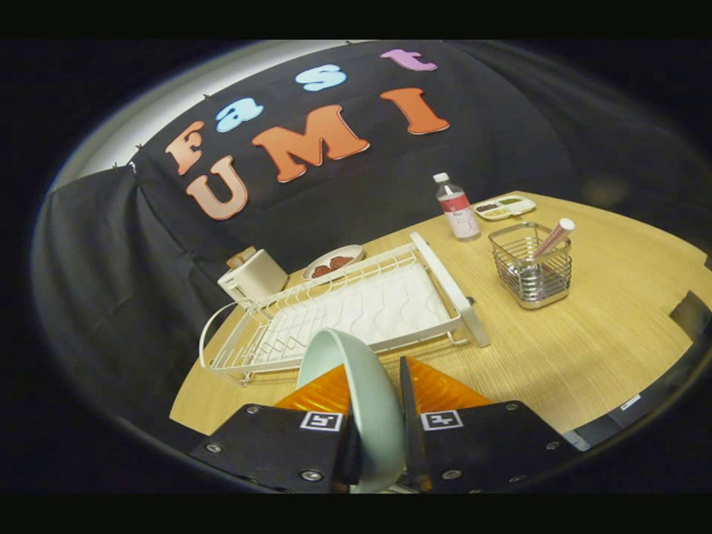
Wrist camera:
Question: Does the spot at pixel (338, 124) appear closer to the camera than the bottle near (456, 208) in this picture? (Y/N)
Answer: N.

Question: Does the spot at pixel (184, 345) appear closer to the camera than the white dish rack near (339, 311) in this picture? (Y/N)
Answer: N.

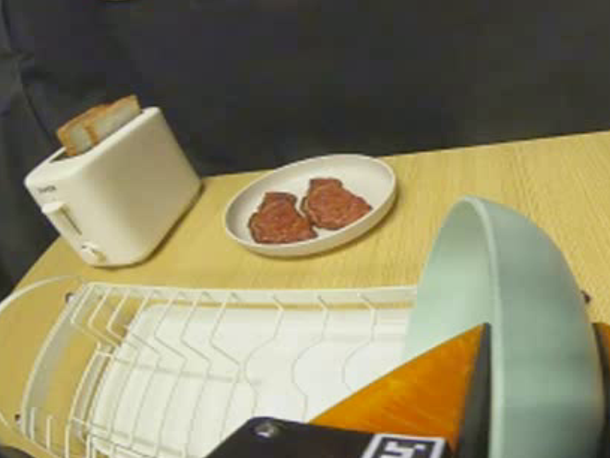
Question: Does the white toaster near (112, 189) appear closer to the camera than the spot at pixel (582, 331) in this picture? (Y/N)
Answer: N.

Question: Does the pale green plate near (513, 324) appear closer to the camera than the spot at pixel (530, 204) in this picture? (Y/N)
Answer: Y.

